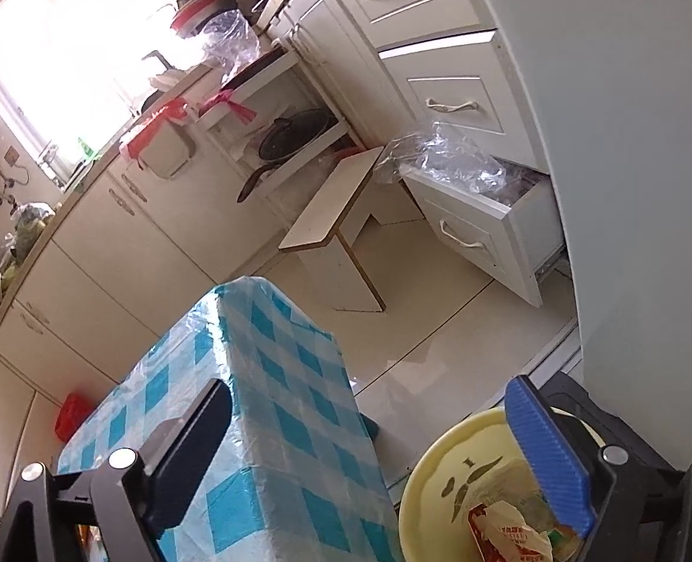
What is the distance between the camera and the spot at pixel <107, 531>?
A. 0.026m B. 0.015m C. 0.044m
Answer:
C
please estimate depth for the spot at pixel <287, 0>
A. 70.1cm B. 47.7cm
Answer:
A
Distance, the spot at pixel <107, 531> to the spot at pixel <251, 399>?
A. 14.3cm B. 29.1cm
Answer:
B
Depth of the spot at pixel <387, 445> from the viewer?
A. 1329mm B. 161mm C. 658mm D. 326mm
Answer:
C
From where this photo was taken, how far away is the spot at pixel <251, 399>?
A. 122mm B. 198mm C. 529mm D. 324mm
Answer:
D
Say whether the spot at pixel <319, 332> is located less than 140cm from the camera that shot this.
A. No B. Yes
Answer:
B
